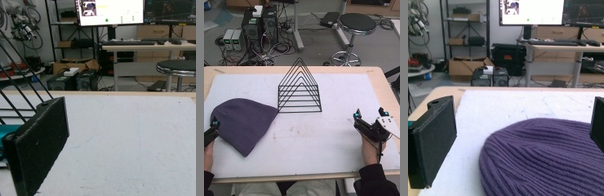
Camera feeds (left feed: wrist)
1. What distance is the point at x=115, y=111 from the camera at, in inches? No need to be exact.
14
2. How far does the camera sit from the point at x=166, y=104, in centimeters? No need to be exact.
36
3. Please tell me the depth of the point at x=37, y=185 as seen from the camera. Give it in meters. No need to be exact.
0.07
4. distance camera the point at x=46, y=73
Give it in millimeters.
3210
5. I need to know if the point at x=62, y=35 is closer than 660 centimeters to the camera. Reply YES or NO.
YES
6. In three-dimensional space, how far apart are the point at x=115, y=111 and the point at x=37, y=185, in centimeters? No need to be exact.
29
